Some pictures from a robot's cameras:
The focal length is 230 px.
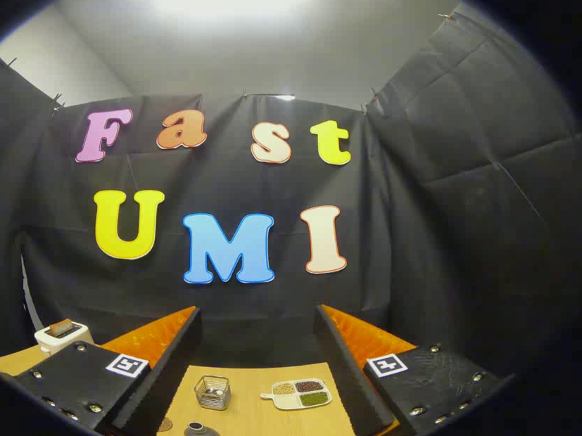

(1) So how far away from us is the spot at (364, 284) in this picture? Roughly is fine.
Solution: About 88 centimeters
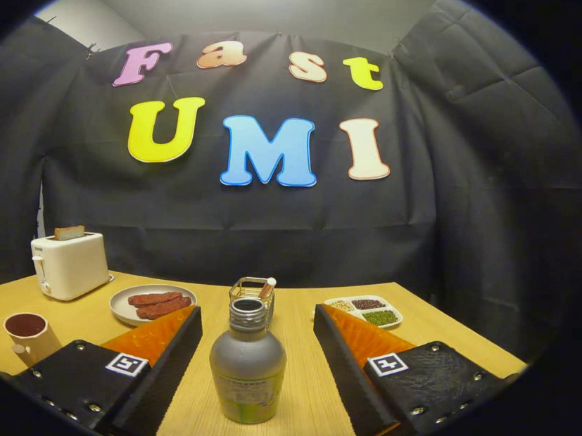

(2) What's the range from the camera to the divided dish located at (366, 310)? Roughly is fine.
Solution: About 46 centimeters
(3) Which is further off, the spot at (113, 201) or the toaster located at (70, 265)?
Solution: The spot at (113, 201)
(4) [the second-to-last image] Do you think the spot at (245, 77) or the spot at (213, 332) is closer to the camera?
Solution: The spot at (213, 332)
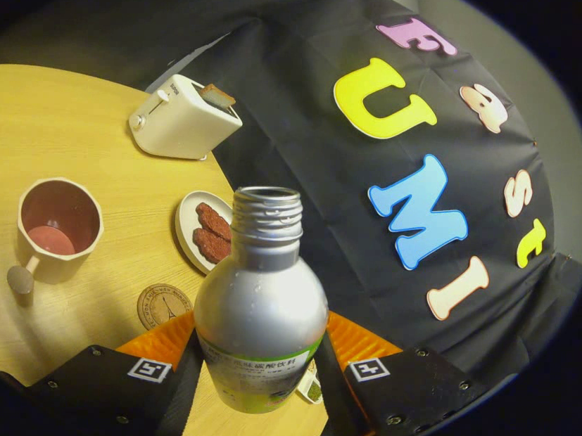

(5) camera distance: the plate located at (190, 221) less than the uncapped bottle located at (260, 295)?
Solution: Nope
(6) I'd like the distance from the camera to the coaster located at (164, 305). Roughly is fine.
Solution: About 26 centimeters
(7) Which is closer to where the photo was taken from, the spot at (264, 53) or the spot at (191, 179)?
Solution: The spot at (191, 179)
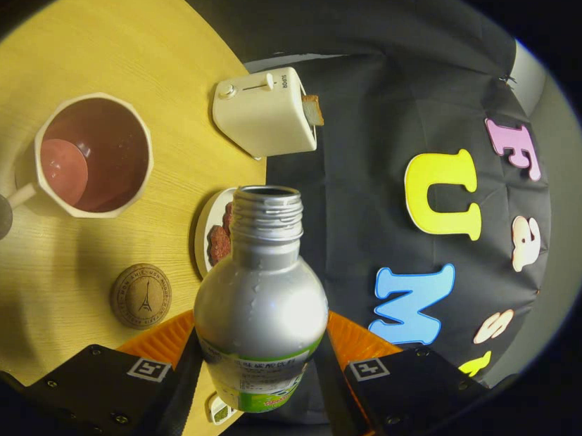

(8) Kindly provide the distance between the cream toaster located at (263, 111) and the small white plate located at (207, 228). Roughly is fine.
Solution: About 25 centimeters
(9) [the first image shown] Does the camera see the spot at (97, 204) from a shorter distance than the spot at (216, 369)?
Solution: Nope
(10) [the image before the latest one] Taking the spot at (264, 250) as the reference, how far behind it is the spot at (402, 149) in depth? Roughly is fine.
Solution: About 54 centimeters
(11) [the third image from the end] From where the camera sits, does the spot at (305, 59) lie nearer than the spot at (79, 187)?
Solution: Nope
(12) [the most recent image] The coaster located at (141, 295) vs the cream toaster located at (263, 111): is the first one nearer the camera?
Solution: Yep
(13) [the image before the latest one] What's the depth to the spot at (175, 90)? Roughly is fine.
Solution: About 34 centimeters
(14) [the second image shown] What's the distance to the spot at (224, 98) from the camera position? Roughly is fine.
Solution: About 75 centimeters
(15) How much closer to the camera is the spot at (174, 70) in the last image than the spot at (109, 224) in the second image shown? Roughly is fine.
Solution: 39 centimeters
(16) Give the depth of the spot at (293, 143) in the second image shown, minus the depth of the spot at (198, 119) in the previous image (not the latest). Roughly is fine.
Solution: 39 centimeters
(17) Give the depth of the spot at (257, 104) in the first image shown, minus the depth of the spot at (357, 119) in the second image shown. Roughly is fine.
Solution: 18 centimeters
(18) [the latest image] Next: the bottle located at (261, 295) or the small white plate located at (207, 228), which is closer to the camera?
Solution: The bottle
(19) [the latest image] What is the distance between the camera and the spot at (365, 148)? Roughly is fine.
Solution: About 67 centimeters
